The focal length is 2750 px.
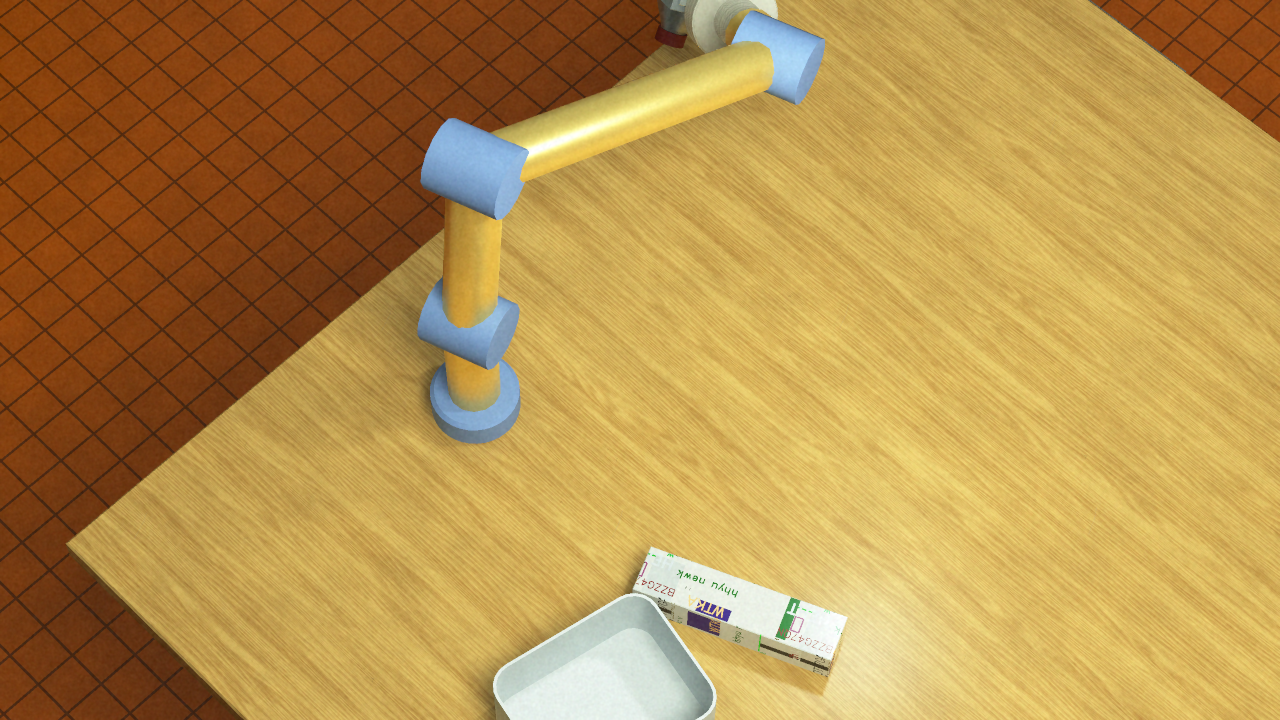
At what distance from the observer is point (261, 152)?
3.775 m

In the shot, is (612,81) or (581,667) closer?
(581,667)

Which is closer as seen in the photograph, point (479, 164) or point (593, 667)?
point (479, 164)

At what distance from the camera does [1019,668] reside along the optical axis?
8.152 feet

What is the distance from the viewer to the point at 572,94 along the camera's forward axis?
3.827 metres

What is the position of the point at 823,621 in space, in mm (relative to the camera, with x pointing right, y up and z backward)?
(164, -234, -2462)

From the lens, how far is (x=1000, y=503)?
8.416 ft

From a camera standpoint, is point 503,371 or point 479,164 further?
point 503,371

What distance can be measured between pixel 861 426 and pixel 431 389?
0.408 metres

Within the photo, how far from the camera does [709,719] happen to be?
2395mm

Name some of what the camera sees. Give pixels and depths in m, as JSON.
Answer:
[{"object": "box", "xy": [742, 611], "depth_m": 2.466}]

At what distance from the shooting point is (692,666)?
2417 mm

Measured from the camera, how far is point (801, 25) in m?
2.828

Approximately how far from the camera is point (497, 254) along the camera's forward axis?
237.6 cm

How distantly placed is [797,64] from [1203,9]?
163.1 centimetres

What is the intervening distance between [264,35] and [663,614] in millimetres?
1689

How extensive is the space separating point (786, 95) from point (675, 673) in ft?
1.733

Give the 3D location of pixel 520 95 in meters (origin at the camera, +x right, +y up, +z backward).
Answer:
(-0.166, 0.368, -3.825)
